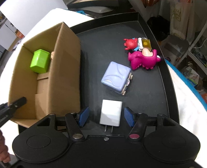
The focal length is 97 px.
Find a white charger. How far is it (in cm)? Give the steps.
Pixel: (111, 114)
Opposite edges: (100, 114), (120, 117)
Span in the image = sqrt((120 - 100)**2 + (117 - 114)**2) = 20 px
Actual span ~ 3.7 cm
Depth = focal length * actual span / span in the image = 97 * 3.7 / 20 = 17.9 cm
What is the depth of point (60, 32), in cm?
13.9
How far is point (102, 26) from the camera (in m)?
0.250
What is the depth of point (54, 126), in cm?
6.6
